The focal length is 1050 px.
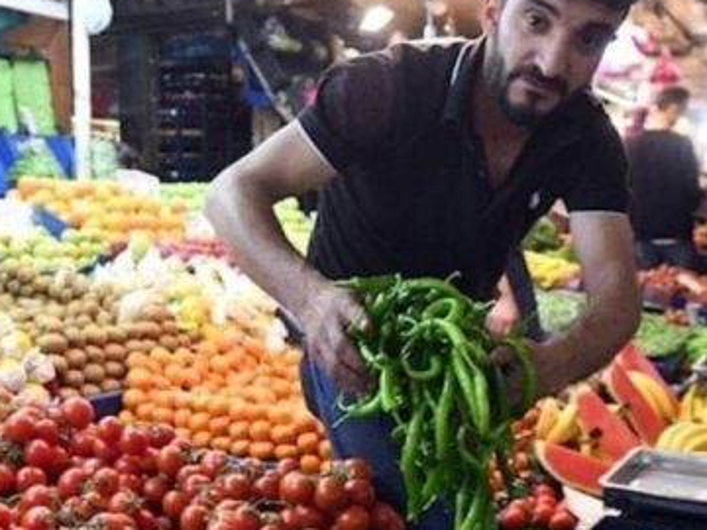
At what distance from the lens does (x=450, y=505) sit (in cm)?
220

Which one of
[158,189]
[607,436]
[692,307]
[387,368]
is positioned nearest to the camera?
[387,368]

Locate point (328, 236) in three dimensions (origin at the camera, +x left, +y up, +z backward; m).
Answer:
(0.07, 0.07, -2.76)

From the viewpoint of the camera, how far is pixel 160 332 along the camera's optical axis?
5.32m

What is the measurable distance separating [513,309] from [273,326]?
2.69 metres

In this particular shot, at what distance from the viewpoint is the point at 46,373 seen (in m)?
4.50

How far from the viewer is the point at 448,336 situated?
5.96 ft

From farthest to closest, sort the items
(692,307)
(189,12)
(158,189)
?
(189,12)
(158,189)
(692,307)

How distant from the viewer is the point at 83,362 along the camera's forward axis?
4819 millimetres

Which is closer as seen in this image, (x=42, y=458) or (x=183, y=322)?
(x=42, y=458)

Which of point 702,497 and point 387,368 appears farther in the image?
point 702,497

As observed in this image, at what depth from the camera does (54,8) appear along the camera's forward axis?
31.8ft

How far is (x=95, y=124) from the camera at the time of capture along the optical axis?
1049cm

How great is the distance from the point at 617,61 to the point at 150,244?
420 cm

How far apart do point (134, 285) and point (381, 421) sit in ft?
12.5

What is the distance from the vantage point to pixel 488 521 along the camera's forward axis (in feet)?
6.19

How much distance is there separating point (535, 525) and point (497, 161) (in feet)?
5.42

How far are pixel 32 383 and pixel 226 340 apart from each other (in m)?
1.31

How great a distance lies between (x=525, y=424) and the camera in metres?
4.67

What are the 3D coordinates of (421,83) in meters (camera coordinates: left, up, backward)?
(-0.16, 0.42, -2.46)

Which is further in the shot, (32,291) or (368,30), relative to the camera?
(368,30)

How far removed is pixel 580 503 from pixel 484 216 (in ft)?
5.52

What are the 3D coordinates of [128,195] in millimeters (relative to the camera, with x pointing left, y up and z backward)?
(1728, 535, -8028)
